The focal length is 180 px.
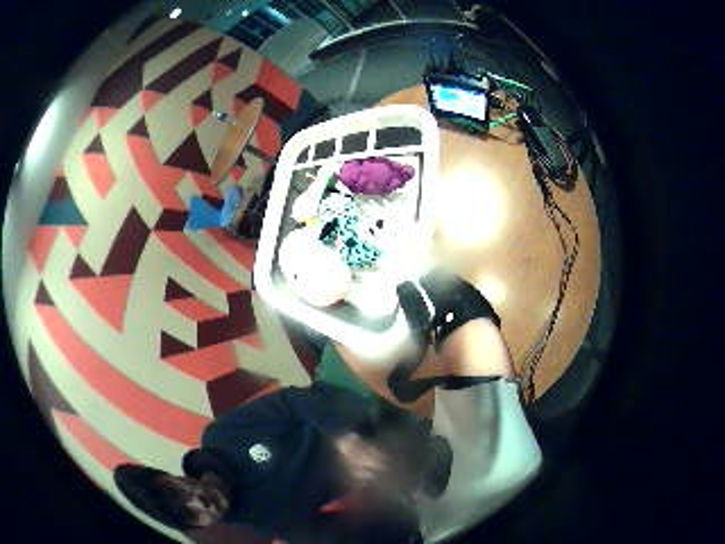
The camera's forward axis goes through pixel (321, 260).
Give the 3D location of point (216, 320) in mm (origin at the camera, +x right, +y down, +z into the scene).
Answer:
(-857, 495, 1250)

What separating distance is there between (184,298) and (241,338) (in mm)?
578

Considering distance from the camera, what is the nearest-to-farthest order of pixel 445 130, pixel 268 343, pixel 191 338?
pixel 445 130, pixel 191 338, pixel 268 343

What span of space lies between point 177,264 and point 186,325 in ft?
2.057

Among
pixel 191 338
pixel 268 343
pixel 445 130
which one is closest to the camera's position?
pixel 445 130

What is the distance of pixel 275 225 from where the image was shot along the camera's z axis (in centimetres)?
36.7

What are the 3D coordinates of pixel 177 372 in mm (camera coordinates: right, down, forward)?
(-863, 680, 736)

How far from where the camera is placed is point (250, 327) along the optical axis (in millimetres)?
1426

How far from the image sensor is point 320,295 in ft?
0.911

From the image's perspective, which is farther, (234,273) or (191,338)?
(234,273)

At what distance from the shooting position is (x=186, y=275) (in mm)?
1336

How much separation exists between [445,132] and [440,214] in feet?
0.607

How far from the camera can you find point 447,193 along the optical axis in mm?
260

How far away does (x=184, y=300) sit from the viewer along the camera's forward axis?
116.8 centimetres

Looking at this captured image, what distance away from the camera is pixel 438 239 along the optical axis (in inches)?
10.54

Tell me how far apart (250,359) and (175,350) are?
1.800 feet

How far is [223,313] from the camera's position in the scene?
134.7 cm

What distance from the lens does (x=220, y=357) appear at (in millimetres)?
1031

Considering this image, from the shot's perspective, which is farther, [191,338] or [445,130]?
[191,338]

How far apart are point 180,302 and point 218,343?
0.452m

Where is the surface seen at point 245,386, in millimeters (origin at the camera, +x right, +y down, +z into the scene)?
(-511, 854, 959)

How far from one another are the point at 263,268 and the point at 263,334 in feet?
4.372
